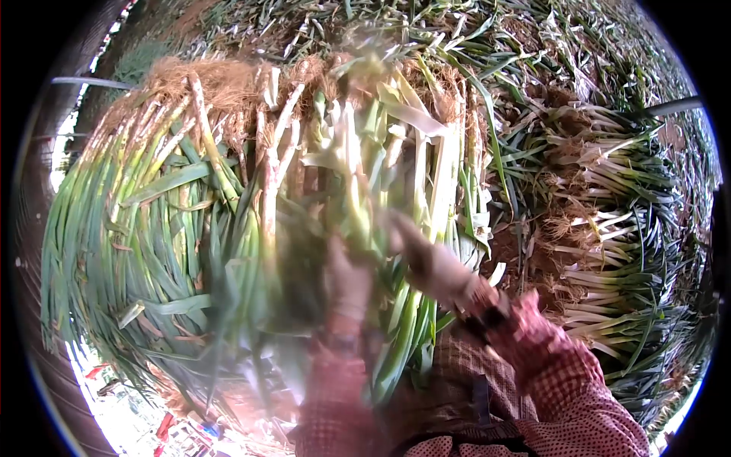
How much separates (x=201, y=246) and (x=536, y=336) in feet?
2.229

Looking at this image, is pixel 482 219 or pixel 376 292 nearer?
pixel 376 292

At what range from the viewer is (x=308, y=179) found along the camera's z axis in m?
0.482

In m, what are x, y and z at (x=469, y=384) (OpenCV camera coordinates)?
(0.194, 0.288, 0.384)

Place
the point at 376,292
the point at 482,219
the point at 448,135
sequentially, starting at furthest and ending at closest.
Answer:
the point at 482,219, the point at 448,135, the point at 376,292

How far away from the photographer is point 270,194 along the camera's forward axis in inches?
15.91

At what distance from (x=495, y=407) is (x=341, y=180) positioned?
1.752ft

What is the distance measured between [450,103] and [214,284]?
676 millimetres

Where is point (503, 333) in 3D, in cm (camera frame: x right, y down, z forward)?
(17.1, 12.0, 25.9)

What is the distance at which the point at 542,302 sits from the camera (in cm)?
68.6

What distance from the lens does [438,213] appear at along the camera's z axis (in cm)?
46.9

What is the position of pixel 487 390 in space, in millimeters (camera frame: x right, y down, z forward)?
(214, 277, 339)

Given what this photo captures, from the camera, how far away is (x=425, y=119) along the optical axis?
459mm

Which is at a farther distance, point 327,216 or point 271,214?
point 327,216

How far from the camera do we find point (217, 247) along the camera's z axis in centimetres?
41.9

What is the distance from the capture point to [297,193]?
0.479 m

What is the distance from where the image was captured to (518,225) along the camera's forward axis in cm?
81.4

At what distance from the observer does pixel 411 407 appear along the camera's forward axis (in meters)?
0.392

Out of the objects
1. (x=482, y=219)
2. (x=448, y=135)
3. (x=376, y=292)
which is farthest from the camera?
(x=482, y=219)

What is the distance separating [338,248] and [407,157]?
0.939ft

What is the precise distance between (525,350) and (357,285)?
26.3cm

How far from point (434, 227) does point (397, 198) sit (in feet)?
0.367
